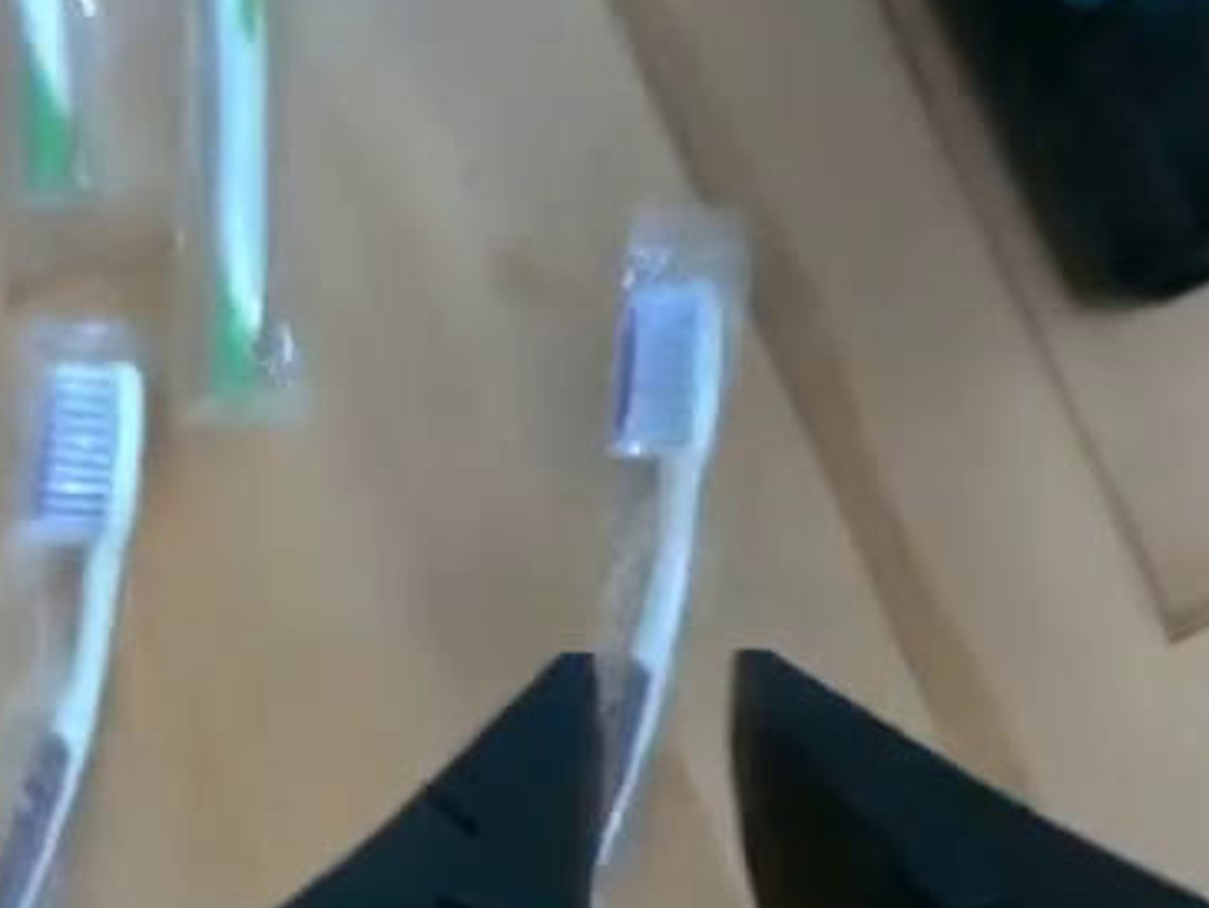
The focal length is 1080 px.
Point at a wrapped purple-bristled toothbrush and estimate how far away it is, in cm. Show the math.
Position in the image: (654, 535)
Endpoints: (631, 809), (689, 206)
Apparent size = √((689 - 631)² + (809 - 206)²) = 606 px
True size ≈ 11.4 cm
Depth = focal length × true size / apparent size = 1080 × 11.4 / 606 = 20.3 cm
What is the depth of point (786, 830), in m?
0.09
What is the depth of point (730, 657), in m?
0.20
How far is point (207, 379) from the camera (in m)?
0.20
